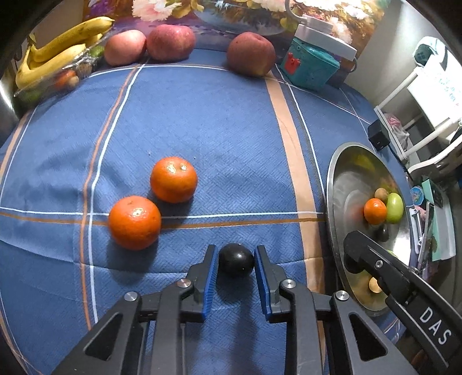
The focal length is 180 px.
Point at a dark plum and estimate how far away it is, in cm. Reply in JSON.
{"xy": [236, 260], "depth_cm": 11.9}
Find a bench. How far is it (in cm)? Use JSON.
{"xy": [202, 121], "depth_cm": 17.4}
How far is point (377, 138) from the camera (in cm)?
26.3
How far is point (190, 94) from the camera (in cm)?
18.3
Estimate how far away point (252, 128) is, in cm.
18.7
